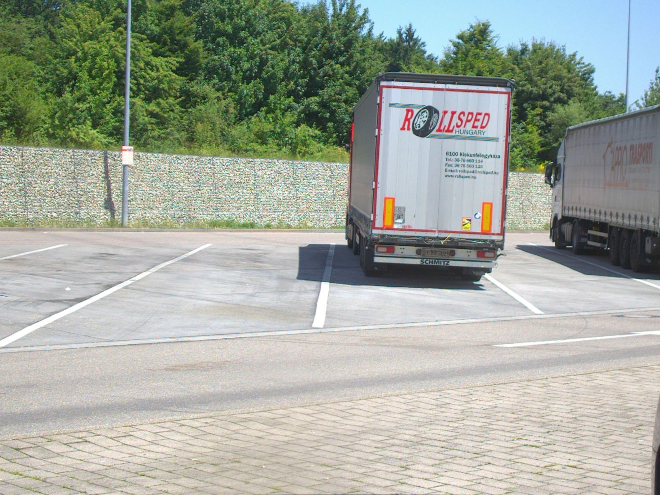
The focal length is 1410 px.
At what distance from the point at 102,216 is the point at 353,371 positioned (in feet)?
116

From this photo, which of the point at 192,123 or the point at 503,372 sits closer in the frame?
the point at 503,372

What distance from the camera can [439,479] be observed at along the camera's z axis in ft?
25.0

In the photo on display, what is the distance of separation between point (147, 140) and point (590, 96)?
28084 mm

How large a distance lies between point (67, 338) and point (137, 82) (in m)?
36.8

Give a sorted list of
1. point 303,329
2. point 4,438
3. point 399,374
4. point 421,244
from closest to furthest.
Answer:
point 4,438
point 399,374
point 303,329
point 421,244

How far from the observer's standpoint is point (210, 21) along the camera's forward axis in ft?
190

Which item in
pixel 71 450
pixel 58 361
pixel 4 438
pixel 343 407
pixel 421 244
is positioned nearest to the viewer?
pixel 71 450

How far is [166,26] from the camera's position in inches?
2157

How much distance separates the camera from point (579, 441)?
8.85 m

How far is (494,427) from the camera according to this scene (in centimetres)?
935

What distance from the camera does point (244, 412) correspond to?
10565 mm

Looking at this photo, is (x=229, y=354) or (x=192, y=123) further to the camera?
(x=192, y=123)

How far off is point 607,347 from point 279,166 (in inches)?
1499

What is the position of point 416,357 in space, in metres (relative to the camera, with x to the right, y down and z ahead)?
(0.92, 1.17, 15.20)

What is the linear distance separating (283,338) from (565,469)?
9.74 metres

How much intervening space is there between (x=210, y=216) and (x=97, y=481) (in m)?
43.9

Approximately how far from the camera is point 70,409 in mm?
10579

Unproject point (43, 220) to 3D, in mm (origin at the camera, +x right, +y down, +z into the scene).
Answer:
(-9345, -889, 46164)

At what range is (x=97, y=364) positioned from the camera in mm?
13981

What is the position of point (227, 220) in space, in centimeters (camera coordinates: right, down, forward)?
(-368, -95, 5110)

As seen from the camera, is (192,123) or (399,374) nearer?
(399,374)

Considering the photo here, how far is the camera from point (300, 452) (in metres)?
8.26
